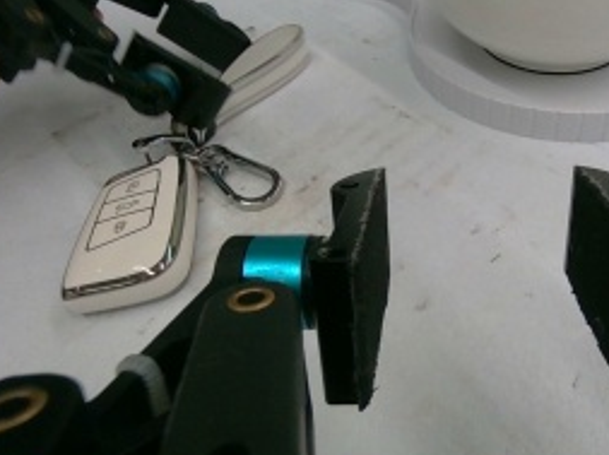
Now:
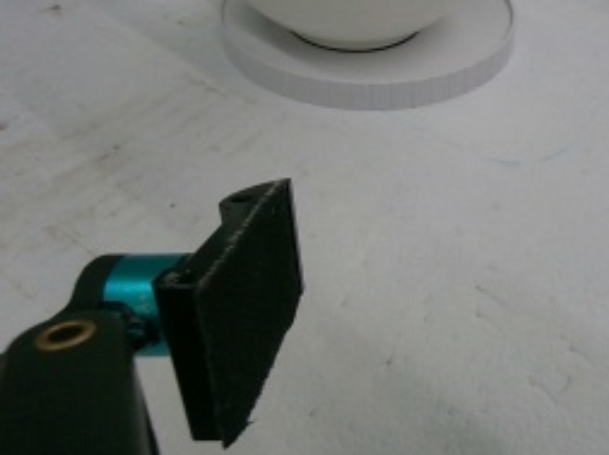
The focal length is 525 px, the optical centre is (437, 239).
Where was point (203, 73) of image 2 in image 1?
[393, 96]
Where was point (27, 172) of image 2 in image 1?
[233, 202]
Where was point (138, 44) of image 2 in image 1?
[327, 65]
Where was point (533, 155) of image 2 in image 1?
out of view
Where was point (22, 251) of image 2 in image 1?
hidden
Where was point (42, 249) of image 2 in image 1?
hidden
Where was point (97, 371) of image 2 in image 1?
on the gripper
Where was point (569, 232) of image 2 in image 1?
out of view
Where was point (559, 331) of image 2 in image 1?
out of view
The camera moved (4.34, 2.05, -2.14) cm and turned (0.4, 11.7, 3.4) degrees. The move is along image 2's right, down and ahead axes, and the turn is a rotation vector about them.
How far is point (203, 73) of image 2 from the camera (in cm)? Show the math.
Same point in image 1: (393, 96)
Lens distortion: small
With the camera's turn undone = (393, 96) rotated by (-0.4, -11.7, -3.4) degrees = (273, 100)
Disparity in x = 273 - 203 = 70 px
Pixels from centre = 273 - 437 = -164 px
Depth = (focal length * move right - pixels from centre * move ahead) / disparity = (525 * 4.34 - (-164) * (-2.14)) / 70 = (2278.5 - 350.96) / 70 = 1927.54 / 70 = 27.5 cm
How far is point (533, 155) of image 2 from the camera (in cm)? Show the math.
Same point in image 1: out of view, so can't triangulate
Depth ~ 24.1 cm
